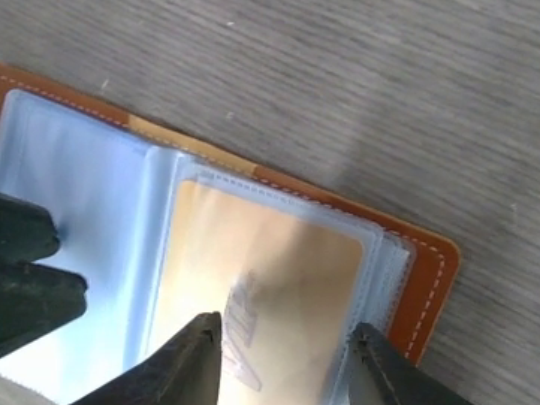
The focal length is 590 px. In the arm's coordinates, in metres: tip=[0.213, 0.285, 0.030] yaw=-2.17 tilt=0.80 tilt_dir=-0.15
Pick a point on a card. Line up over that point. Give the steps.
Card: pixel (268, 278)
Where the gripper would land: (296, 324)
Offset right in the picture ≈ -0.007 m
Offset up in the picture ≈ 0.012 m
Picture right, in the arm's axes = (cos(yaw), sin(yaw)) = (cos(-2.17), sin(-2.17)) = (-0.564, -0.826)
Picture up, in the arm's axes = (-sin(yaw), cos(yaw)) = (0.826, -0.564)
Move = offset right · picture right + offset up · picture up = -0.007 · (-0.564, -0.826) + 0.012 · (0.826, -0.564) = (0.014, -0.001) m
New position = tip + move = (0.213, 0.285) + (0.014, -0.001) = (0.227, 0.284) m
Distance to move = √(0.014² + (-0.001)²) = 0.014 m
Lined up already (within 0.02 m)? 0.014 < 0.02, so yes
